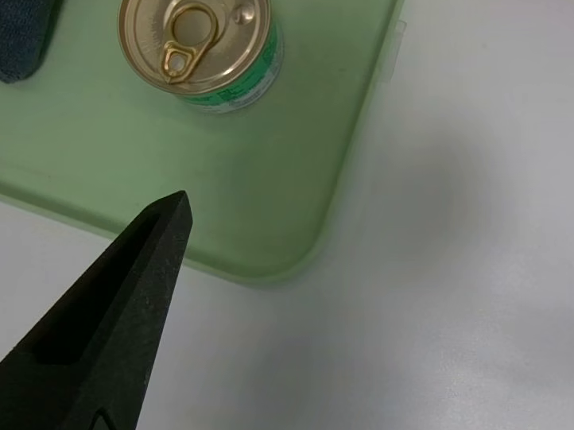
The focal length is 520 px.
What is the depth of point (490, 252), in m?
0.23
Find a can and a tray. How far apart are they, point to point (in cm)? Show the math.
Can: at (197, 26), depth: about 21.5 cm
Tray: at (77, 144), depth: about 25.3 cm
Gap across the image: about 8.2 cm
Depth gap = 25.3 - 21.5 = 3.8 cm
Distance = sqrt(gap across the image^2 + depth gap^2) = sqrt(8.2^2 + 3.8^2) = 9.0 cm
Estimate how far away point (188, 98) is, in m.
0.22
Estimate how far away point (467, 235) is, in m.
0.23
